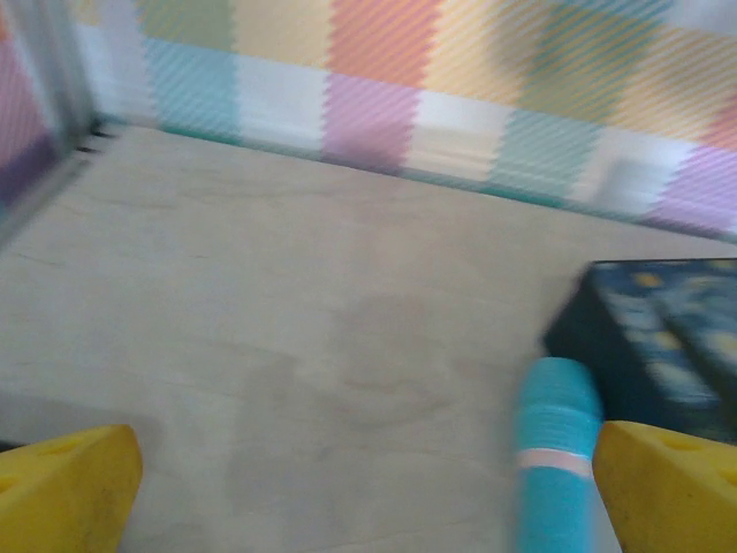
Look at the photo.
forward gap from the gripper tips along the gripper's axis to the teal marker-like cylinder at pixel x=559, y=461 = 10 centimetres
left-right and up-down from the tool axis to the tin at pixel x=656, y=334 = 16 centimetres right; 6 centimetres down
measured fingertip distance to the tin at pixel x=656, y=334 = 22 centimetres
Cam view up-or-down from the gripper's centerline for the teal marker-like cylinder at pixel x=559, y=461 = Down
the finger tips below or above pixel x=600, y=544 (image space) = Above
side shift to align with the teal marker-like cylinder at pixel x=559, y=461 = 10 centimetres right
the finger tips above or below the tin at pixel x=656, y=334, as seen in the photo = Below
